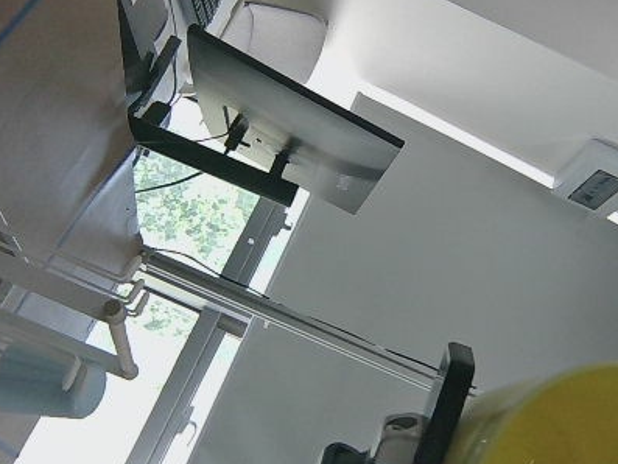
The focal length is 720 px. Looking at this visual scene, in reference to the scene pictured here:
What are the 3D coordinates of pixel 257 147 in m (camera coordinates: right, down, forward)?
(-0.087, -0.146, 1.250)

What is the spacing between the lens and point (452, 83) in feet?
8.25

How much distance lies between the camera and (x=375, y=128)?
3.071 feet

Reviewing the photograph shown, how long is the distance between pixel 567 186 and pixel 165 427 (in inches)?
65.89

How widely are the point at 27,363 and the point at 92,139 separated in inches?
12.96

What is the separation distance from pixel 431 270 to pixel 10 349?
6.961 ft

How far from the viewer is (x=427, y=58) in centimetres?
245.7

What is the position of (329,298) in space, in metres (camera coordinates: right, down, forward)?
(0.073, 0.234, 2.579)

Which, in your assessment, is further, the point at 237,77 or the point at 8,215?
the point at 237,77

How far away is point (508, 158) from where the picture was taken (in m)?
2.75

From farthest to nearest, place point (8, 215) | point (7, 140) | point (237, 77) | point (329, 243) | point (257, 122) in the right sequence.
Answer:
point (329, 243) → point (257, 122) → point (237, 77) → point (8, 215) → point (7, 140)

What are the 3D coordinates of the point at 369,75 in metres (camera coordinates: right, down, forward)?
(0.225, -0.581, 2.662)

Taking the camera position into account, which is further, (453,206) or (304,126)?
(453,206)

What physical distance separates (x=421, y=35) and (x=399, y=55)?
148 mm

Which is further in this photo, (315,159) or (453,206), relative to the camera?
(453,206)

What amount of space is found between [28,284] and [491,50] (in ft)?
6.49

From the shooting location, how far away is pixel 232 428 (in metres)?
2.41

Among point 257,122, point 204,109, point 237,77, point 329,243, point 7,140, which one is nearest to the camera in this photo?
point 7,140

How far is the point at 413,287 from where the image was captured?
8.620ft

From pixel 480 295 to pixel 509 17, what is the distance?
101.1 cm

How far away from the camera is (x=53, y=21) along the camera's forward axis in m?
0.66

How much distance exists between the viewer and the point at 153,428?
2.57 m

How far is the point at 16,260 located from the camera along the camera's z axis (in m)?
0.61
